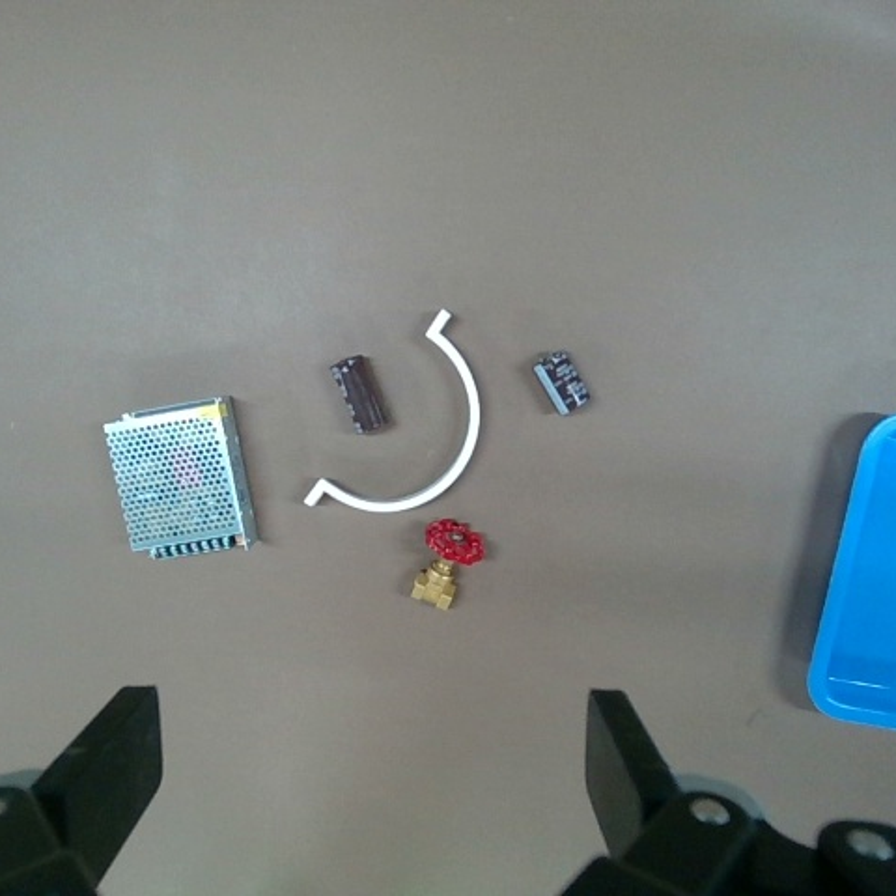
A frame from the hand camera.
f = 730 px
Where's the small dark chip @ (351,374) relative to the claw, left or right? That's left.
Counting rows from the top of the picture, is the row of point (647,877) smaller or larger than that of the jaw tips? The row number is larger for point (647,877).
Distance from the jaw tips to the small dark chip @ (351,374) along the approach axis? I'd say 43.8 centimetres.
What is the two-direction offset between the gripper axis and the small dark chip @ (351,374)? It's 4.5 centimetres to the left and 9.1 centimetres up.
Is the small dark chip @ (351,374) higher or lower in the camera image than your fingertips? In the camera image, the small dark chip @ (351,374) appears higher than the fingertips.
